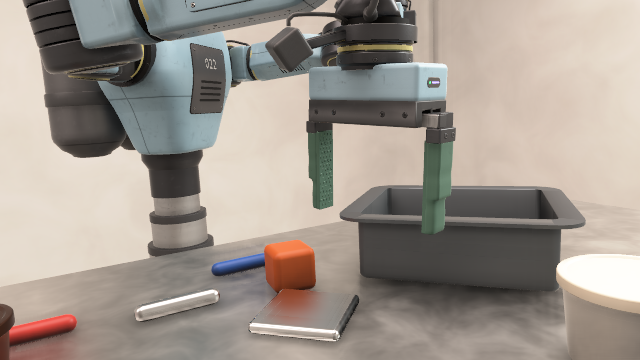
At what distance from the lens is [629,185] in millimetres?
2242

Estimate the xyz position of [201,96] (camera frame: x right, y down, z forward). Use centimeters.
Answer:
(-23.9, -16.8, 94.1)

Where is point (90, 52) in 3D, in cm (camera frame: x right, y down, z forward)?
(-21.5, -11.9, 43.7)

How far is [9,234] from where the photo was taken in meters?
2.116

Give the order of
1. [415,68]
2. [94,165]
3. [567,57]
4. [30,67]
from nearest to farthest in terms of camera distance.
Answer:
[415,68], [30,67], [94,165], [567,57]

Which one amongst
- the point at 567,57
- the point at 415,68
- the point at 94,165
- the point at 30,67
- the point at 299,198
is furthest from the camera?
the point at 299,198

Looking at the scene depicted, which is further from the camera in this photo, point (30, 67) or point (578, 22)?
point (578, 22)

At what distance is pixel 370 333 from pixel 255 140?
2301 mm

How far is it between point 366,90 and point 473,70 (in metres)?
2.832

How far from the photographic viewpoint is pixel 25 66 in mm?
2078

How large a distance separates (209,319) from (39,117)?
2.065 meters

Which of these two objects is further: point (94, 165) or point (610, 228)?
point (94, 165)

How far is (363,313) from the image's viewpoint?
18.51 inches

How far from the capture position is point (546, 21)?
2.506m

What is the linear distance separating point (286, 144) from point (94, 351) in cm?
237.0

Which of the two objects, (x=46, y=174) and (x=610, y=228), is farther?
(x=46, y=174)

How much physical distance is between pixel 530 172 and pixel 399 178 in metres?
0.849

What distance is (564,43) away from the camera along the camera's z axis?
7.989ft

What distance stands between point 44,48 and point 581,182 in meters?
2.587

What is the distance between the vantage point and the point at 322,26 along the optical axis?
2797 millimetres

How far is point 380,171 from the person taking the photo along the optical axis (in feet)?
10.279

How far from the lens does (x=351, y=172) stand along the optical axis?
3016 millimetres

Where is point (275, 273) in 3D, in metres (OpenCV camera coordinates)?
(-0.050, 0.104, 0.519)
